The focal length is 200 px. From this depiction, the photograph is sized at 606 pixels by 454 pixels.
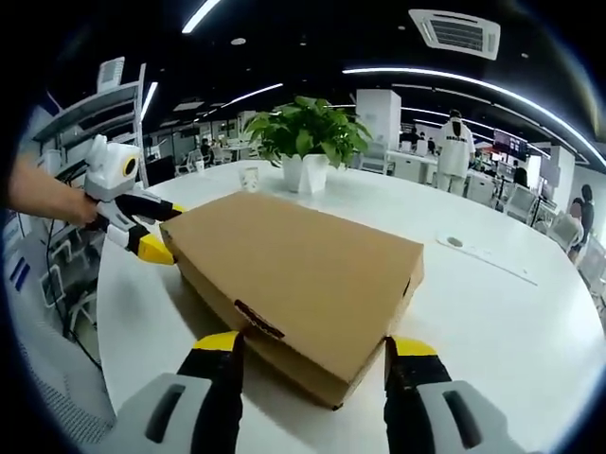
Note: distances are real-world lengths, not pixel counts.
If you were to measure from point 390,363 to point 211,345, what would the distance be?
0.092 m

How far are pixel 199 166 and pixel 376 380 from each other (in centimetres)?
156.4

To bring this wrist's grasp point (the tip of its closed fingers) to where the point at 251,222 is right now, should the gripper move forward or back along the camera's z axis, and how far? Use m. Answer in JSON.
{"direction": "forward", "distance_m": 0.066}

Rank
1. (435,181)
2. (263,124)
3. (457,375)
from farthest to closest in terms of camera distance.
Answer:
(435,181) > (263,124) > (457,375)

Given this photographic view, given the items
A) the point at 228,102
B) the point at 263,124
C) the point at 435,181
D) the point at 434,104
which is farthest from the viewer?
the point at 228,102

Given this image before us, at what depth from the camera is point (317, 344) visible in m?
0.084

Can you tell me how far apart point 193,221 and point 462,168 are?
280.4cm

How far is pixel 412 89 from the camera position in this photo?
3.602 m

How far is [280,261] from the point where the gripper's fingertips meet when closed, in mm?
56

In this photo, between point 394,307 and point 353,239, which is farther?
point 353,239

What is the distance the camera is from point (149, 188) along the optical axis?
955 millimetres

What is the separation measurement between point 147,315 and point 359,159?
3.486 m

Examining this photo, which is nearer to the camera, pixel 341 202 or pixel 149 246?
pixel 149 246

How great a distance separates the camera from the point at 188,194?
686 mm

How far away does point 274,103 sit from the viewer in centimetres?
505.9

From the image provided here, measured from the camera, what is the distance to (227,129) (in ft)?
18.463

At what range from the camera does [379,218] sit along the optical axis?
45.6 cm

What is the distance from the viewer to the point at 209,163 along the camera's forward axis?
4698 millimetres

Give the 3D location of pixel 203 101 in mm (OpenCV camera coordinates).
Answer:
(-3252, -4227, 4134)

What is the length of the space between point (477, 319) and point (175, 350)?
374mm

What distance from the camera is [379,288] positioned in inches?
4.59

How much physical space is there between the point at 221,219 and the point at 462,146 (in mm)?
2748

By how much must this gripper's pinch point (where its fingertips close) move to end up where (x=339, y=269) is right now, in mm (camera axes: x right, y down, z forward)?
(7, -38, 5)

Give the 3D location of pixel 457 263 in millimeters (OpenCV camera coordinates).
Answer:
(268, 36, 298)

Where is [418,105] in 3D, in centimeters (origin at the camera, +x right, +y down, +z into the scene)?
(329.4, -430.9, 445.1)

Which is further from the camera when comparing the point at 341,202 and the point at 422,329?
the point at 341,202

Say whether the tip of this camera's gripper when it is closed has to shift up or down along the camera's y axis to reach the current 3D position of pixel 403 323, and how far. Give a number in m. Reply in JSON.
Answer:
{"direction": "down", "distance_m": 0.036}
